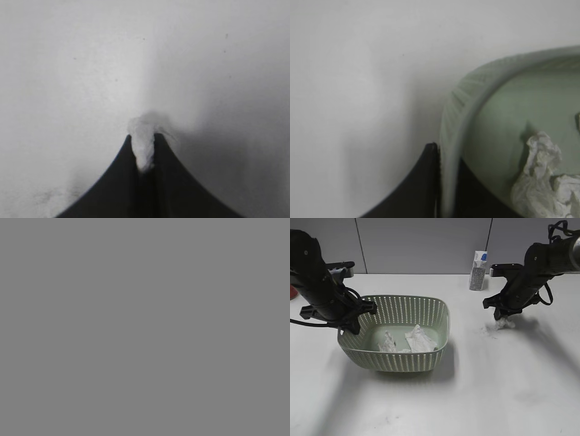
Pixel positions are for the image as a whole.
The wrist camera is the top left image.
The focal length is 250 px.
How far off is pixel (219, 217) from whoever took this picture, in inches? 2.4in
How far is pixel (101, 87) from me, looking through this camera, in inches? 5.0in
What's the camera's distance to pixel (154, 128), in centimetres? 12.7cm
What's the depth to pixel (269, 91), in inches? 4.7in
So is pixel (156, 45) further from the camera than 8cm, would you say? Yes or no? yes
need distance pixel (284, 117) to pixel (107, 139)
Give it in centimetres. 8.9cm
